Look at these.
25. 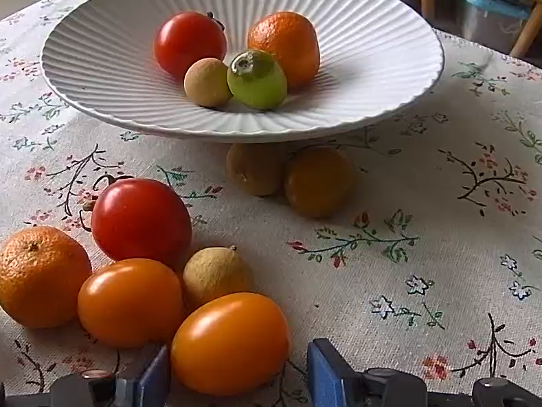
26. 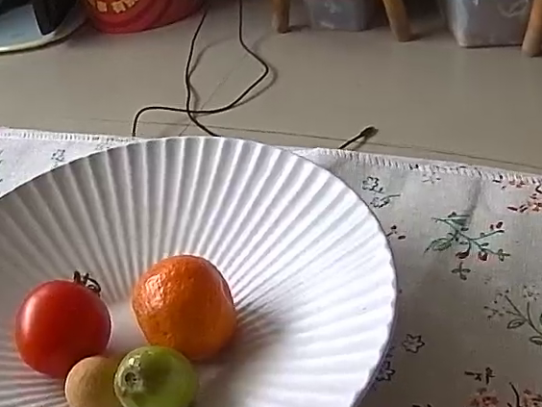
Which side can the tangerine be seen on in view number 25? left
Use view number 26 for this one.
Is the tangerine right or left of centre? left
